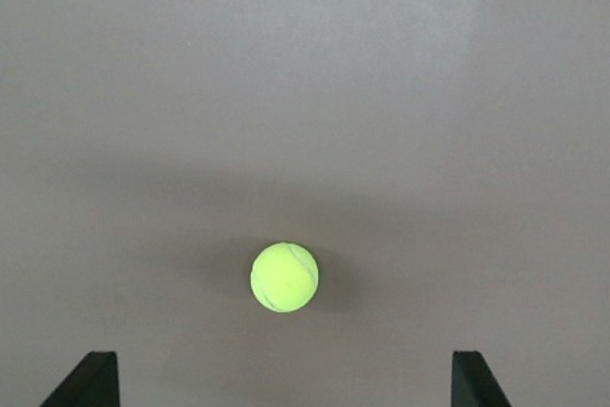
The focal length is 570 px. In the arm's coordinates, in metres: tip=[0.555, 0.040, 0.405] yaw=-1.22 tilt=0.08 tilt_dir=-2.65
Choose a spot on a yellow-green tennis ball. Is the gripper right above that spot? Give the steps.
Yellow-green tennis ball: pixel (283, 274)
Where the gripper would land: (307, 147)
Error right in the image ≈ -0.024 m
Error up in the image ≈ -0.112 m
Image right, in the arm's axes = (cos(yaw), sin(yaw)) = (cos(-1.22), sin(-1.22)) = (0.344, -0.939)
Image up, in the arm's axes = (-sin(yaw), cos(yaw)) = (0.939, 0.344)
Move = error right * image right + error up * image up = -0.024 * (0.344, -0.939) + (-0.112) * (0.939, 0.344) = (-0.113, -0.016) m
New position = tip + move = (0.555, 0.040) + (-0.113, -0.016) = (0.442, 0.024) m
Distance to move = sqrt((-0.113)^2 + (-0.016)^2) = 0.114 m
Lined up (within 0.02 m)? 0.114 >= 0.02, so no
